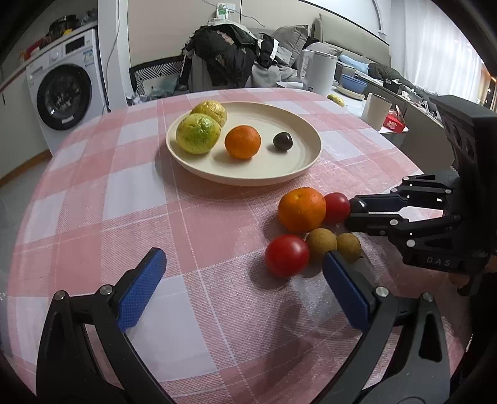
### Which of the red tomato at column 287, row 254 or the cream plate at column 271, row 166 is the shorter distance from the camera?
red tomato

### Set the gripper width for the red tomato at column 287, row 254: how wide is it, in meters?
0.031

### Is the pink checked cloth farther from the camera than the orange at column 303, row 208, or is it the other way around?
orange

